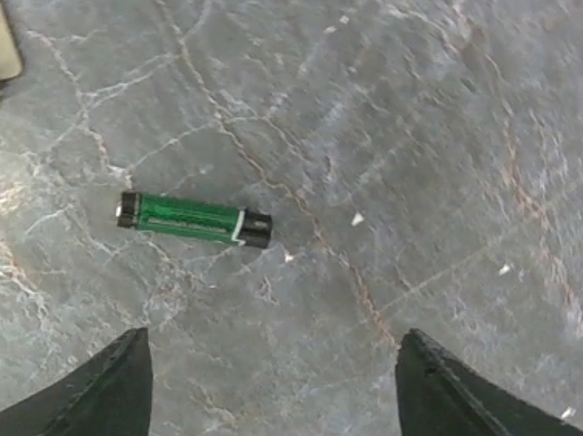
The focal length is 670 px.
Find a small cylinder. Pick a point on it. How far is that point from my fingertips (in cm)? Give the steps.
Where the fingertips would meet: pixel (273, 340), depth ≈ 15.0 cm
Small cylinder: pixel (163, 215), depth ≈ 18.3 cm
Ahead = object depth − fingertip depth = 18.3 − 15.0 = 3.3 cm
Right of the fingertips ≈ -3.1 cm
Down from the fingertips ≈ -3.0 cm
Distance = √(ahead² + right² + down²) = √(3.3² + (-3.1)² + (-3.0)²) = 5.4 cm
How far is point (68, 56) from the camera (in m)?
0.17
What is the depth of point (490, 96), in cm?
20.0
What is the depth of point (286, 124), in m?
0.19
